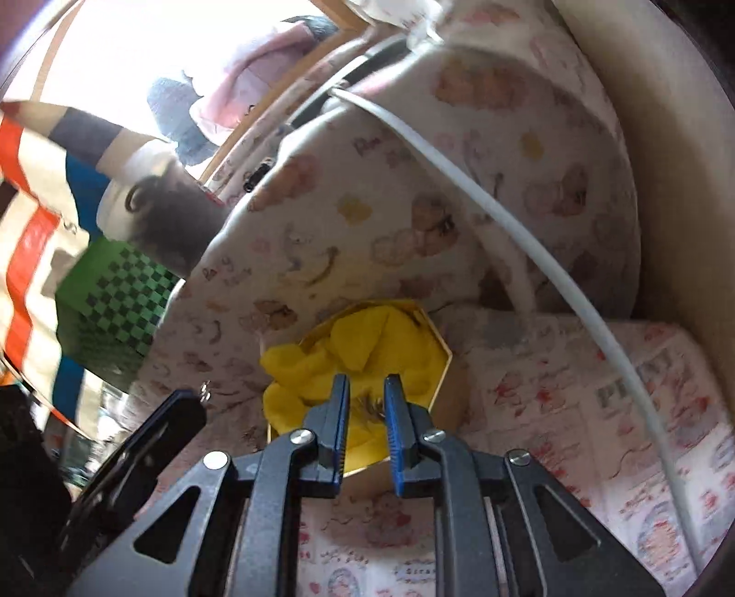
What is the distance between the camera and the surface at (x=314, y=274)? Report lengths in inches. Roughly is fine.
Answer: 7 inches
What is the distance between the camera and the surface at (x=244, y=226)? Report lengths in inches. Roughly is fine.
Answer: 6 inches
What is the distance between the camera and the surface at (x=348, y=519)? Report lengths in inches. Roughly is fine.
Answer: 5 inches
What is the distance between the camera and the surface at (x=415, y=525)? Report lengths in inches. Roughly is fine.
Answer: 5 inches
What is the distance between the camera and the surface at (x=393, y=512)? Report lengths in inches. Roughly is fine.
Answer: 5 inches
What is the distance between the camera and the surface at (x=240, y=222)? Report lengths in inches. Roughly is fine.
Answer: 6 inches
